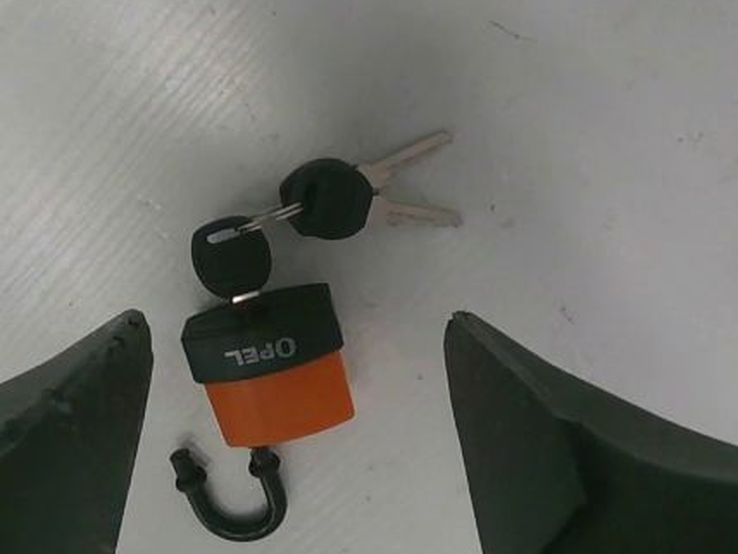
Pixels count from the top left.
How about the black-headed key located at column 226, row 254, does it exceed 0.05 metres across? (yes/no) No.
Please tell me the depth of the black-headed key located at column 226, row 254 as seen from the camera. 19 centimetres.
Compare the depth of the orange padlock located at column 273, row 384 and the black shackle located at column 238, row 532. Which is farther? The black shackle.
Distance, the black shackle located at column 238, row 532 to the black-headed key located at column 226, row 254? 10 centimetres.
